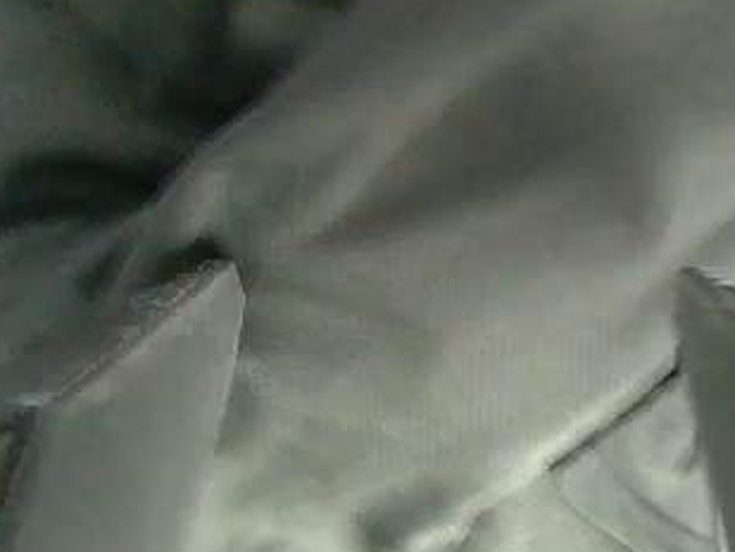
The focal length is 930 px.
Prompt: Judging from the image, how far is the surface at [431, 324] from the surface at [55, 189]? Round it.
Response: Around 3 in, point to point.

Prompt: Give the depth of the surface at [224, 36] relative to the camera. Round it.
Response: It's about 6 in away.

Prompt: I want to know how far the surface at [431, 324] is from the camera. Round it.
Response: Maybe 7 in.

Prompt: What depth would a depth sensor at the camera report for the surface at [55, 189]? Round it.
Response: Around 6 in.

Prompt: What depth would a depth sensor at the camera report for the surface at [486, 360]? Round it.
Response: Close to 7 in.

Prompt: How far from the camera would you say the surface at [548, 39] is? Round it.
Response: 6 in.

